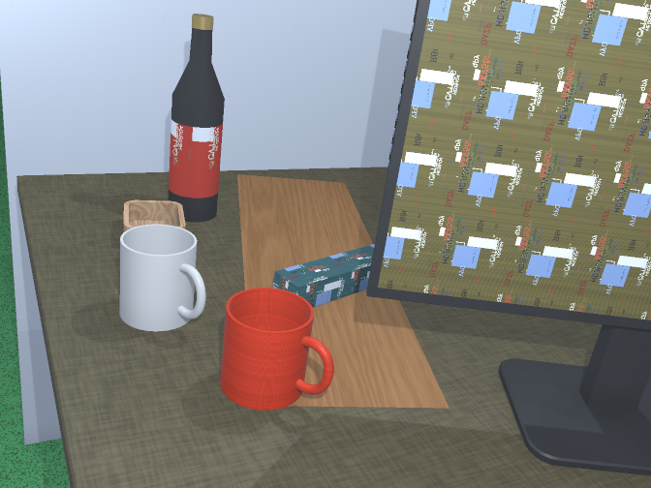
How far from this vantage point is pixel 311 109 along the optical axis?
57.83 inches

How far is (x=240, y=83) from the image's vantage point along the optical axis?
1377mm

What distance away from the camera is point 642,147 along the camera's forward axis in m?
0.602

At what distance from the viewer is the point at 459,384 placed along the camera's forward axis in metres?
0.754

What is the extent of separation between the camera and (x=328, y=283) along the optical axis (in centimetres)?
86.7

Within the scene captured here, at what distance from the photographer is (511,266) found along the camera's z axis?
652 mm

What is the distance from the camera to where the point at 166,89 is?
1318 mm

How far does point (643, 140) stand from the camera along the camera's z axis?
1.967 feet

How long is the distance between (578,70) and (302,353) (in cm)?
35.9

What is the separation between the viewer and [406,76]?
1.901 ft

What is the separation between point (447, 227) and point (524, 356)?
27.4 centimetres

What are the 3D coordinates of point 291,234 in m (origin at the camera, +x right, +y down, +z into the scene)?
(-0.053, -0.014, 1.060)

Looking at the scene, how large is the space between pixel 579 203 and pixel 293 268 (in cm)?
37.5

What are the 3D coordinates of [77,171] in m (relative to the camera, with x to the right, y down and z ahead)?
(-0.475, -0.138, 1.314)

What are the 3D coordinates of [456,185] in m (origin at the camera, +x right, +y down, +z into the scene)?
(0.119, -0.053, 0.619)
